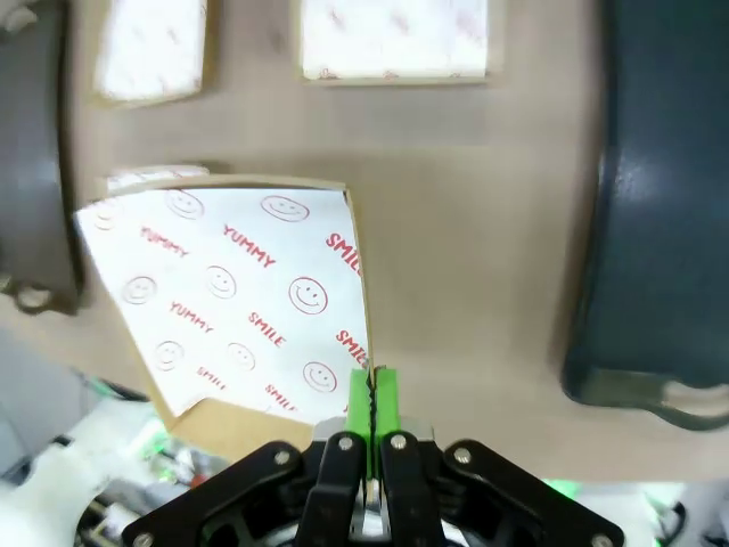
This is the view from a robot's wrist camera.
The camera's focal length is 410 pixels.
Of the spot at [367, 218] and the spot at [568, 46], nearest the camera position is the spot at [568, 46].
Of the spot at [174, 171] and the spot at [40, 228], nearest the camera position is the spot at [174, 171].
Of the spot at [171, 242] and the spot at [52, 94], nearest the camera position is the spot at [171, 242].
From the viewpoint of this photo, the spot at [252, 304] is 0.166 m away.
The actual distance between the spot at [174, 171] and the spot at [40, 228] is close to 0.254 m.
